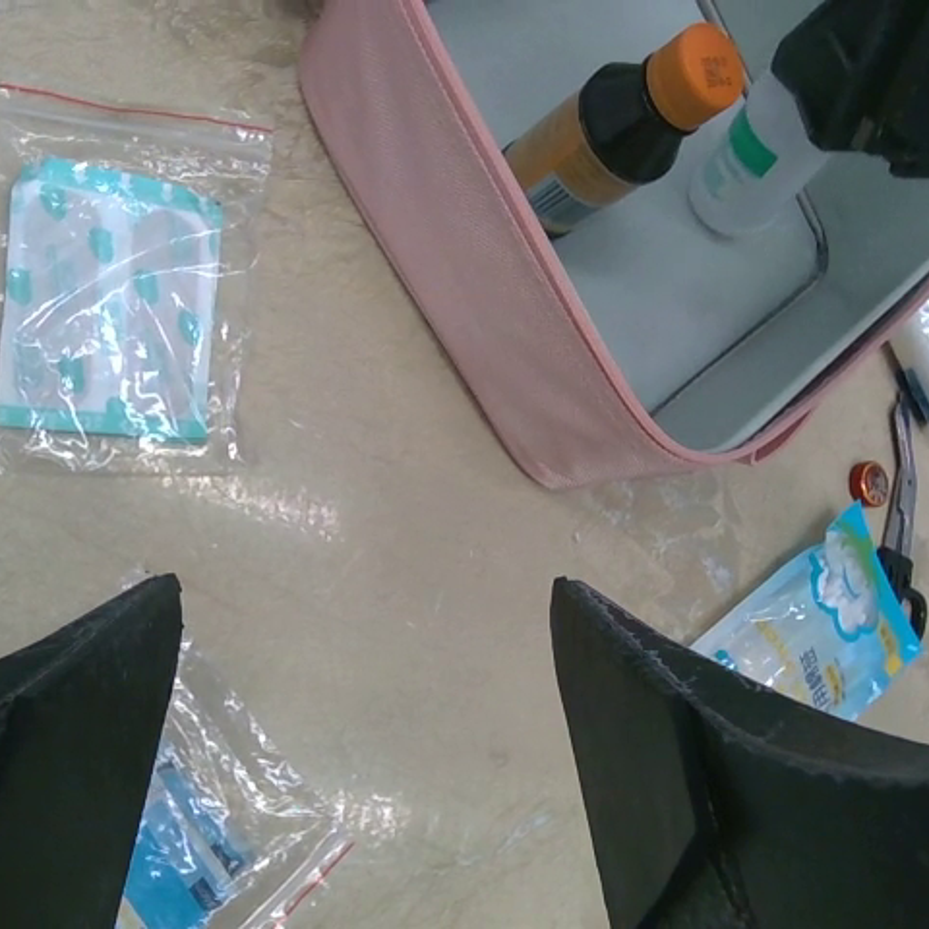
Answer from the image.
Q: width check, the orange cap vs 6 cm: is it wider
Format: JSON
A: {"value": false}
Q: How long would a straight line from the blue packet seen at (821, 633) to the white bottle seen at (765, 159) be, in centimeters? Format: JSON
A: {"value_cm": 22.5}
Q: Camera distance of the blue packet seen at (821, 633), in centimeters? Format: JSON
A: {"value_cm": 36.8}
